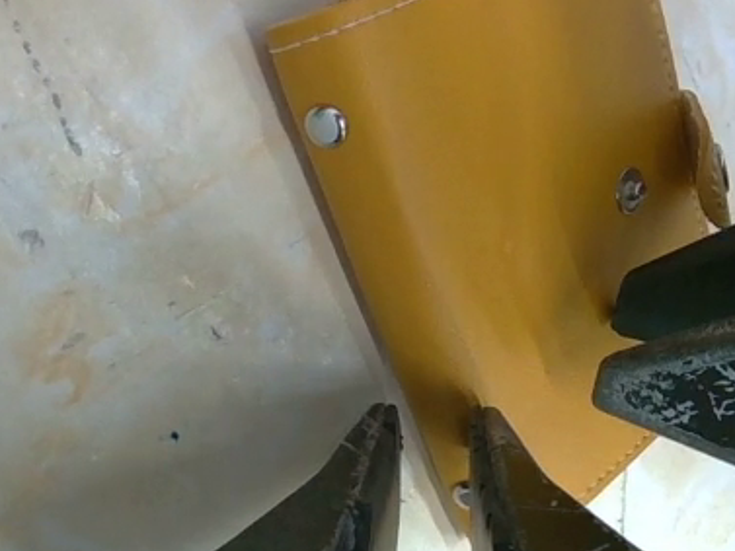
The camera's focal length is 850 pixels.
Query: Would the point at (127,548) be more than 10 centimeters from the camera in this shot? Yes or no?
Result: yes
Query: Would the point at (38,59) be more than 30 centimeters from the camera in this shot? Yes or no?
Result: no
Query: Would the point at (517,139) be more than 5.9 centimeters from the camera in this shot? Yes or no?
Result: yes
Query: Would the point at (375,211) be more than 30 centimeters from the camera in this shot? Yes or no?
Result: no
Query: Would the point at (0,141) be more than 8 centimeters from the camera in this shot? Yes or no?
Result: yes
